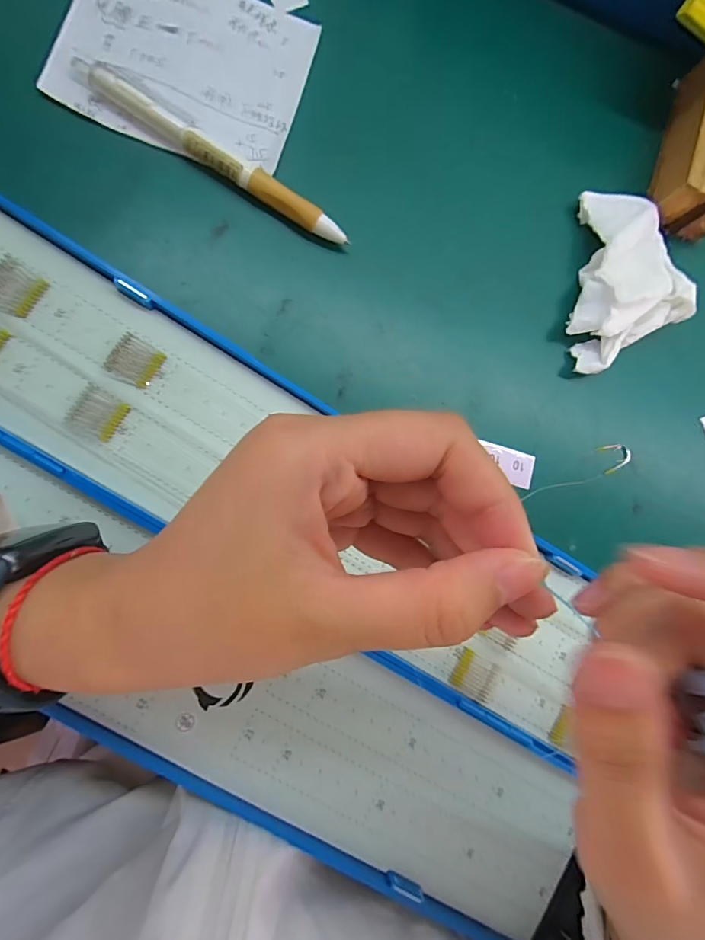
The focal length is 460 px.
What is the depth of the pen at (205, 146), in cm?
22.0
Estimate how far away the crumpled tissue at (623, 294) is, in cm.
25.0
